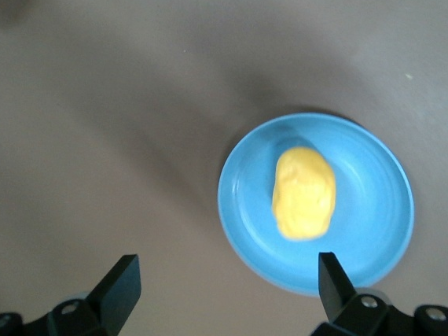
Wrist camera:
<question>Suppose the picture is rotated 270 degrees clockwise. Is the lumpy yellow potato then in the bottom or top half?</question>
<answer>Top.</answer>
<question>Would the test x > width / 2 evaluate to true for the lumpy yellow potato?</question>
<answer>Yes.</answer>
